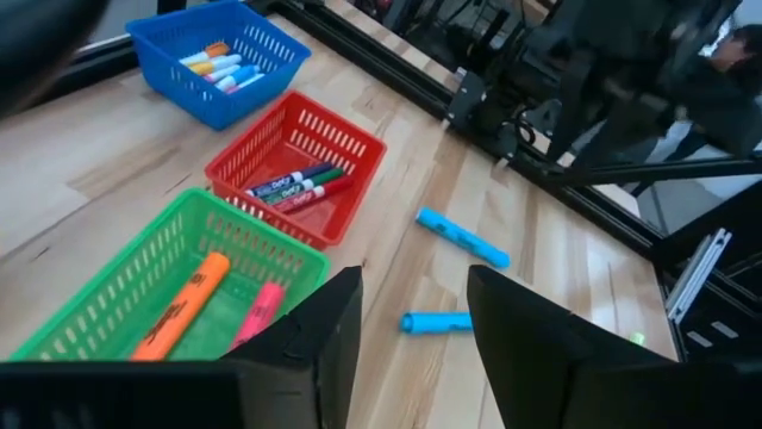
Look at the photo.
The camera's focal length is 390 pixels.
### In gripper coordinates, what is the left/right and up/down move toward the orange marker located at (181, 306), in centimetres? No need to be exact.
left 14 centimetres, down 9 centimetres

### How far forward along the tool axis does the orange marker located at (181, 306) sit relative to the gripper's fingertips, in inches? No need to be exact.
around 5 inches

